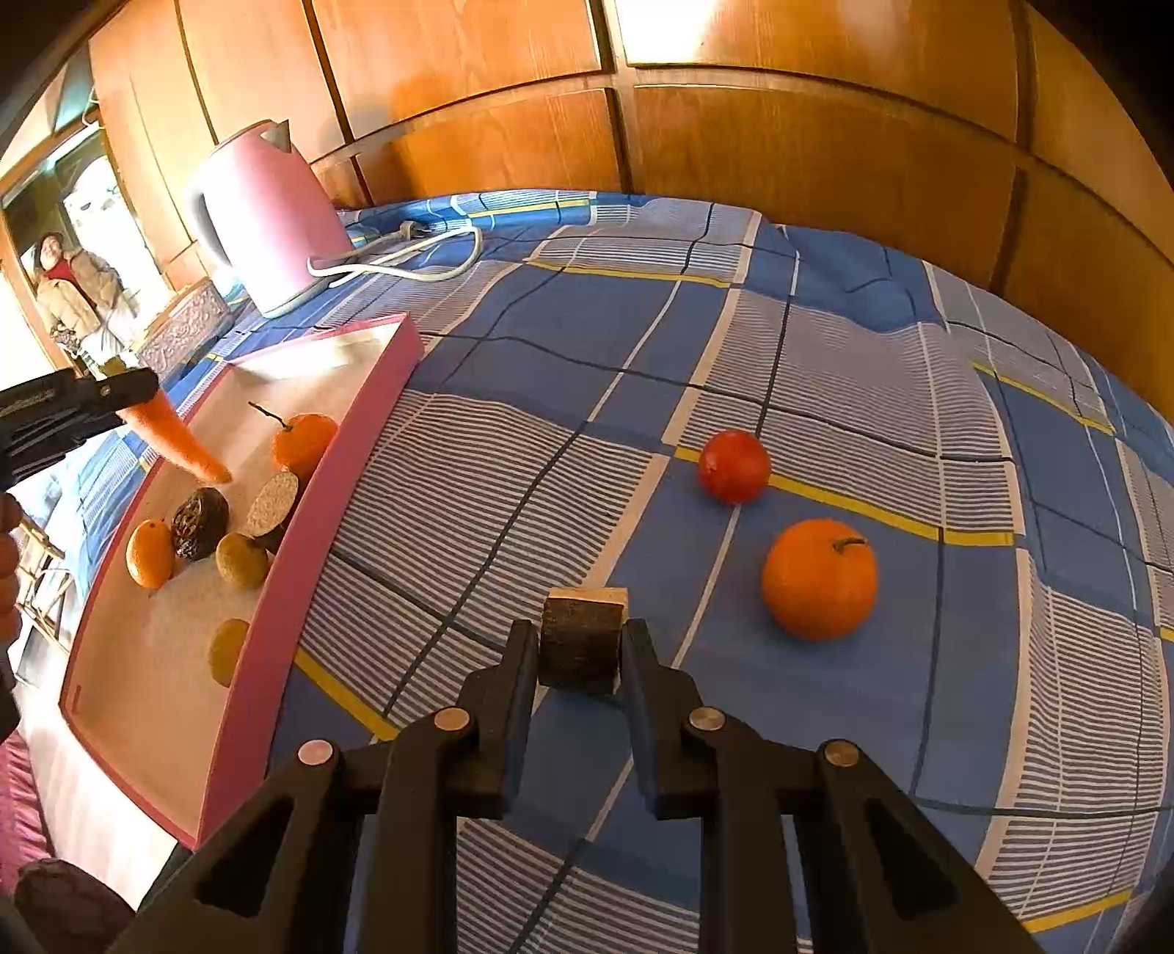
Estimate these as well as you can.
<question>What gripper opening do I need for the small red fruit located at (735, 461)? [cm]</question>
<answer>roughly 2.8 cm</answer>
<question>Which is at a greater distance from the camera, the pink kettle located at (258, 207) or the orange located at (821, 568)?</question>
<answer>The pink kettle is farther.</answer>
<question>depth from camera for the small red fruit located at (735, 461)
[cm]</question>
<answer>Around 16.3 cm.</answer>
